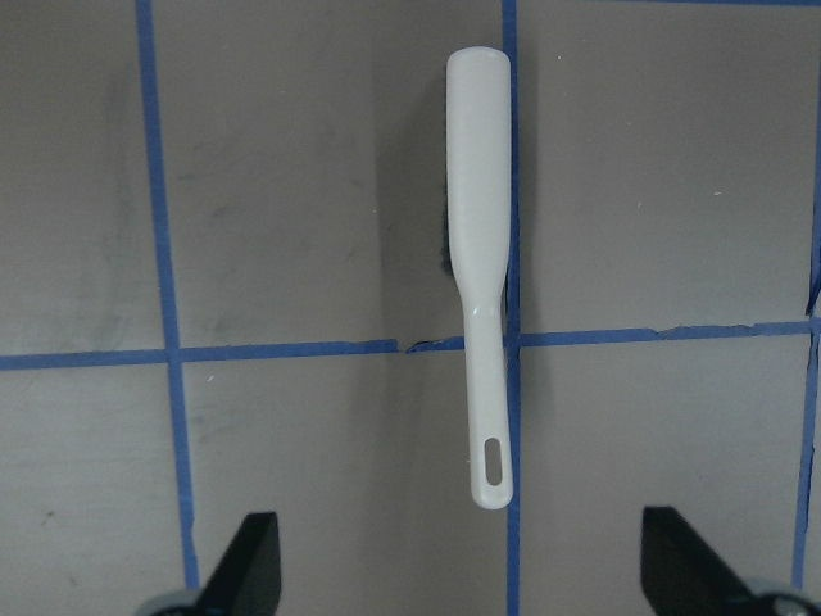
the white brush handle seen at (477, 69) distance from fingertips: 278 millimeters
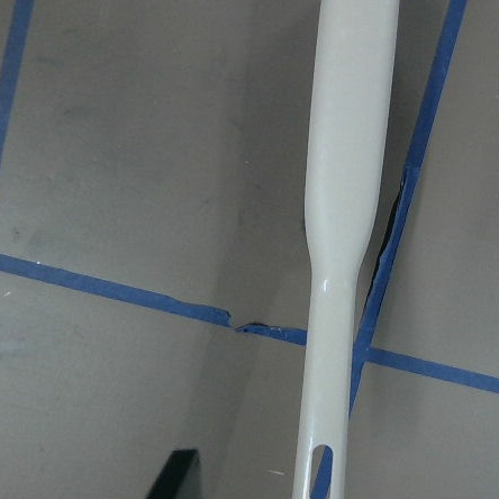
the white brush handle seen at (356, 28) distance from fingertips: 198 millimeters
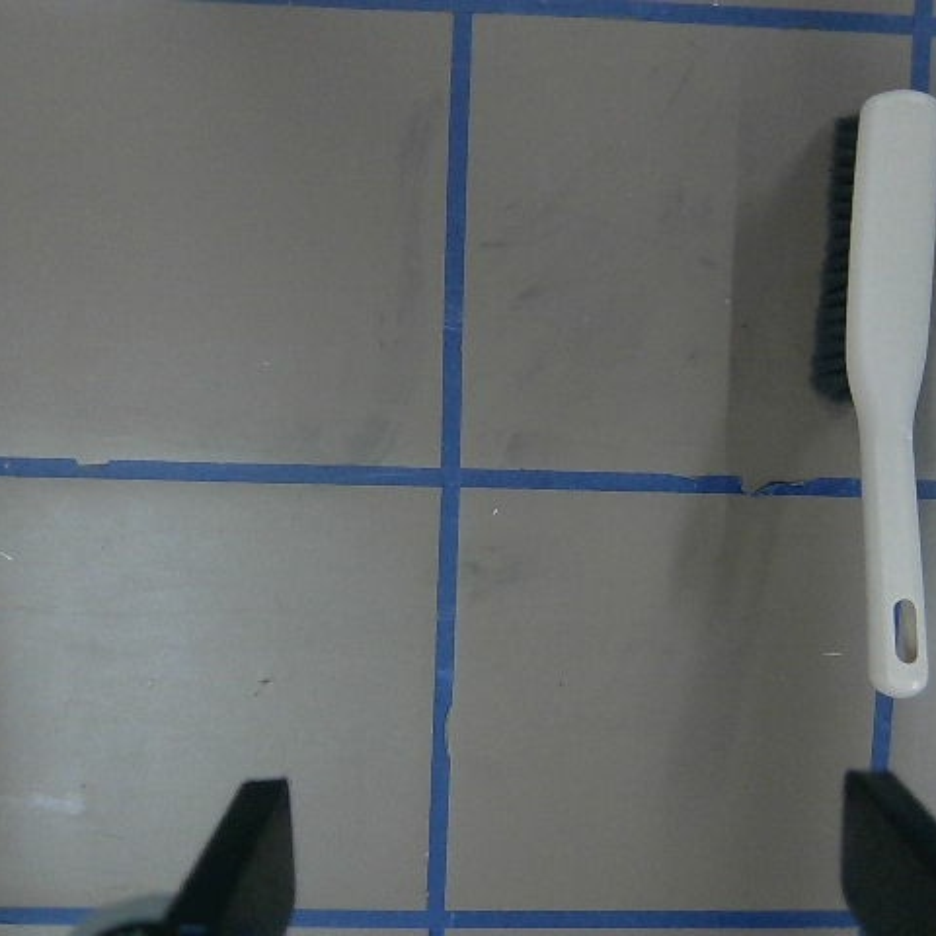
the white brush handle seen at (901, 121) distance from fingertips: 378 millimeters
